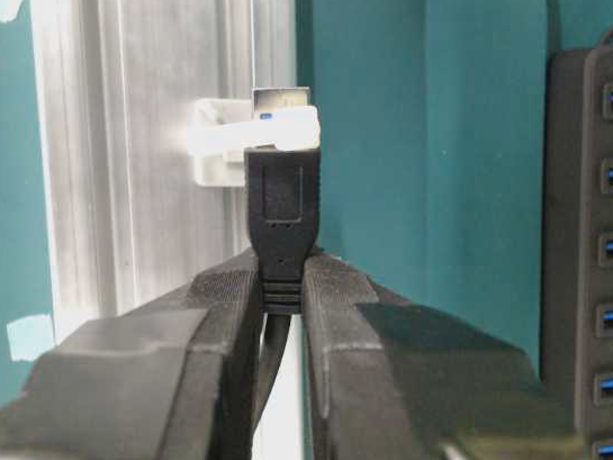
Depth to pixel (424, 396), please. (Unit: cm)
The depth is 7.4 centimetres.
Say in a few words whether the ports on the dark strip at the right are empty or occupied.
The visible ones are empty.
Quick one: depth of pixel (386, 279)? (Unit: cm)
Around 21.8 centimetres.
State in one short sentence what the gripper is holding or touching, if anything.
The gripper is holding the black plastic body of a USB cable plug between its two dark fingers.
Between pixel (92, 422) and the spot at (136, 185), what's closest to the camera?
The closer one is pixel (92, 422).
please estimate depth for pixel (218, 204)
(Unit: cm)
I'd say 18.9 centimetres.
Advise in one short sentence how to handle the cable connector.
Grip it by its plastic body rather than its metal tip, and avoid pulling or bending the cable.
